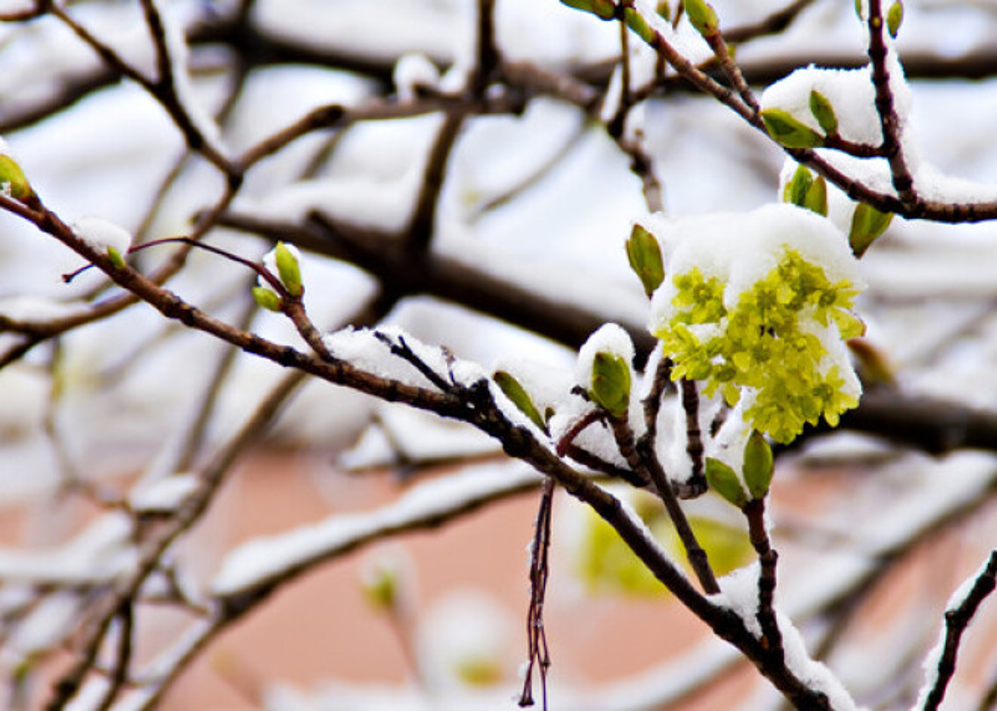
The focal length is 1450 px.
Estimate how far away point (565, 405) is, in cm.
33.1
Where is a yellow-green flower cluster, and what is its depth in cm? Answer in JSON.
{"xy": [768, 343], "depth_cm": 29.7}
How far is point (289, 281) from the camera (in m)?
0.316
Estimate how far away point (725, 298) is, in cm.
29.8
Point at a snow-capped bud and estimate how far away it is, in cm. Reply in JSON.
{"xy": [645, 258], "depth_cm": 31.9}
